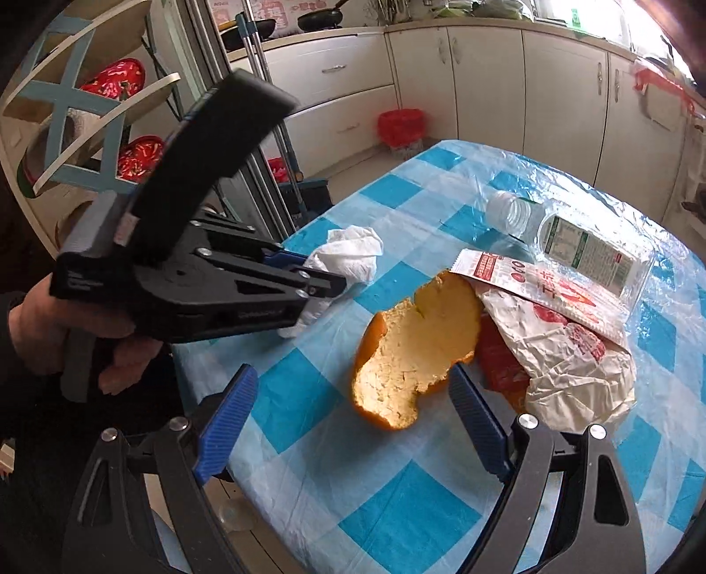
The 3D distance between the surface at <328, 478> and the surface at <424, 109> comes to 158 centimeters.
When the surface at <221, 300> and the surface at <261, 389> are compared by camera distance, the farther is the surface at <261, 389>.
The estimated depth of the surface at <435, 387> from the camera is 14 centimeters.
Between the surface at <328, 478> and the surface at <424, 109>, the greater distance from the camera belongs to the surface at <424, 109>.
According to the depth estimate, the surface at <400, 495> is 12 centimeters from the camera.
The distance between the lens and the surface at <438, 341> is 15 centimeters.
